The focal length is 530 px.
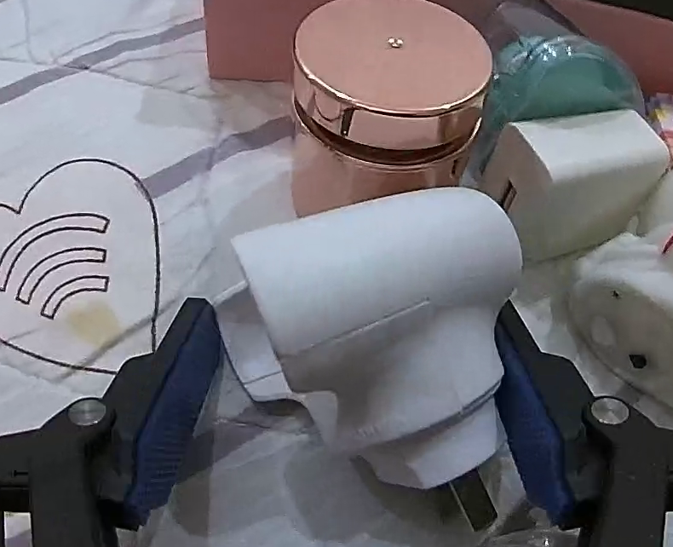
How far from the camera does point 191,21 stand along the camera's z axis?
171mm

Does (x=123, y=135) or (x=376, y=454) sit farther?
(x=123, y=135)

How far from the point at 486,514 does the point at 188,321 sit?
2.89 inches

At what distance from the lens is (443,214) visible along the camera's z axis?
86 mm

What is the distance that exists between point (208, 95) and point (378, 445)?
0.393 feet

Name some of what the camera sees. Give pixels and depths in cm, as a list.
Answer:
- quilted table (31,89): 14.6 cm
- rose-gold jar (385,107): 9.6 cm

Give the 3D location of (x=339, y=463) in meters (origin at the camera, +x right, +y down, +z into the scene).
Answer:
(0.001, 0.042, 0.112)

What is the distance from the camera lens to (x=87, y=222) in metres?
0.129

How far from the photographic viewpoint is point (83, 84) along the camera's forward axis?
15.0cm

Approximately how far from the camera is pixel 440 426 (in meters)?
0.084

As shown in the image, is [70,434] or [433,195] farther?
[433,195]

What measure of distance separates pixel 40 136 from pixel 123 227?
0.149ft

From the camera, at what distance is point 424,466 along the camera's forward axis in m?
0.086

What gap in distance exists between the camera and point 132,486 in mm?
68

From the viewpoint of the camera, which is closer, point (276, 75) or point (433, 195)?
point (433, 195)

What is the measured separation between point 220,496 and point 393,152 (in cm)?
8.2

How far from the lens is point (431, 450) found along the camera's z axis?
0.086m

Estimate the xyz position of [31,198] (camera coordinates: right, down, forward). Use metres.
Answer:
(-0.086, -0.018, 0.129)
